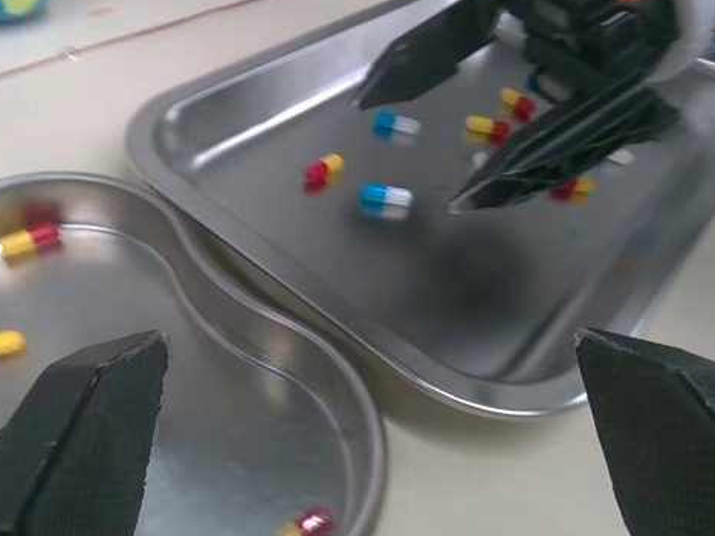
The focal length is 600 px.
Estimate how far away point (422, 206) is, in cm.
26.6
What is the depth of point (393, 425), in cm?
18.3
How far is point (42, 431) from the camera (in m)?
0.066
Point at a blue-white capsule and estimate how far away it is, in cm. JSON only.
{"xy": [384, 199], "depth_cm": 26.2}
